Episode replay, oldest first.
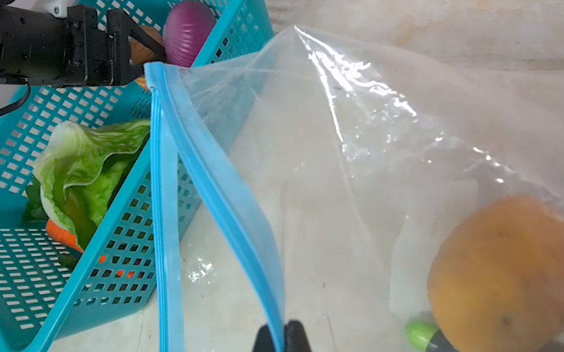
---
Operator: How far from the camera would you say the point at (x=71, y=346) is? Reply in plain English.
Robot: From where the picture was taken, the point at (x=71, y=346) is about 38.2 cm away.
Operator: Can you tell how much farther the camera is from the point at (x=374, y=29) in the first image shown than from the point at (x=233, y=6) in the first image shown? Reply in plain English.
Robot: Taking the point at (x=233, y=6) in the first image shown as the reference, the point at (x=374, y=29) in the first image shown is farther away by 5.9 cm.
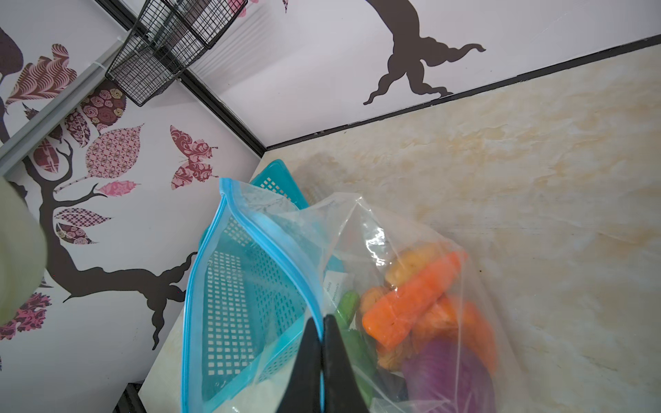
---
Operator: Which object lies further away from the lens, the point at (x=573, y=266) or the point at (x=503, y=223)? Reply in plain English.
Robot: Of the two, the point at (x=573, y=266) and the point at (x=503, y=223), the farther is the point at (x=503, y=223).
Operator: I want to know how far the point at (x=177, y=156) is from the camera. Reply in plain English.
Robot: Seen from the camera, the point at (x=177, y=156) lies at a depth of 69.0 cm.
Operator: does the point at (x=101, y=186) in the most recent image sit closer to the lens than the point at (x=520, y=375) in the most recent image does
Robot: No
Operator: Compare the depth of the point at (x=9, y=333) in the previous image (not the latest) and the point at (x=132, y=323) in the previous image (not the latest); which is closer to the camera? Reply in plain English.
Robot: Looking at the point at (x=9, y=333) in the previous image (not the latest) and the point at (x=132, y=323) in the previous image (not the latest), what sits nearer the lens is the point at (x=9, y=333) in the previous image (not the latest).
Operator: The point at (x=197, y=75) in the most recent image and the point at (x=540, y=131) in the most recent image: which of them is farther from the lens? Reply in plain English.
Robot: Between the point at (x=197, y=75) in the most recent image and the point at (x=540, y=131) in the most recent image, the object deeper in the scene is the point at (x=197, y=75) in the most recent image.
